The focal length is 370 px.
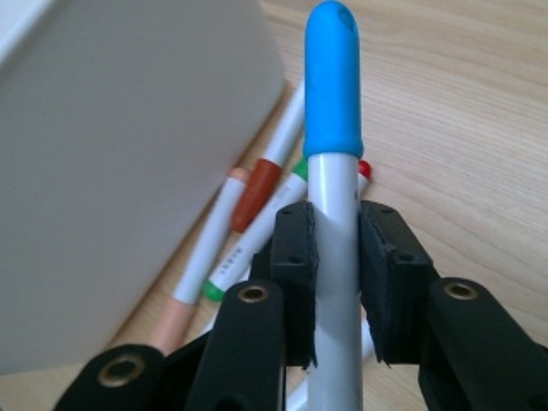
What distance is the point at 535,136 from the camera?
0.644 feet

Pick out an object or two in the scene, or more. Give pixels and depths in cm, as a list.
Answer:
- light-blue cap (333,95): 9.2 cm
- white bin (69,146): 14.8 cm

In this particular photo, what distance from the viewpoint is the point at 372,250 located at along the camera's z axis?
0.269 ft

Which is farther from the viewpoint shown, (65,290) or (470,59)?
(470,59)

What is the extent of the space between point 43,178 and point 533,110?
9.66 inches

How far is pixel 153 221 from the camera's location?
20.7cm

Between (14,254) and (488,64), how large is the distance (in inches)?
10.45

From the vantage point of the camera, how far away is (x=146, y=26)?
0.148 meters

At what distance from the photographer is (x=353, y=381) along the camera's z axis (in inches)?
3.38

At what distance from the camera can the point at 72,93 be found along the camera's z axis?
13.8 cm

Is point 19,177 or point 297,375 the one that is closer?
point 19,177

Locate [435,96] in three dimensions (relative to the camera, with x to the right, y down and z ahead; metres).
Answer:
(0.101, -0.068, 0.223)

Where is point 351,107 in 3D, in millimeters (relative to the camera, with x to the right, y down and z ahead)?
(20, -25, 93)

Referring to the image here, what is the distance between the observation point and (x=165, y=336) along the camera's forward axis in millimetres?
217

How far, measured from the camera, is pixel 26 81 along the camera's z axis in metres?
0.124

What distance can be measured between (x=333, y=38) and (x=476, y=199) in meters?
0.147

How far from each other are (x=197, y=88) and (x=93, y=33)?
5.8 centimetres

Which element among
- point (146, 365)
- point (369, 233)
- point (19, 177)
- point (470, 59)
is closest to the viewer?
point (146, 365)
